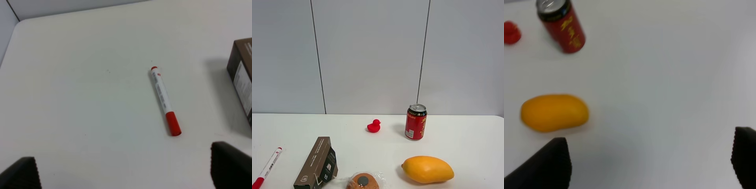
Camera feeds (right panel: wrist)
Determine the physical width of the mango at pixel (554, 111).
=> I'd estimate 0.059 m.
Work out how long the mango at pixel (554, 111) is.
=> About 0.105 m, I think.
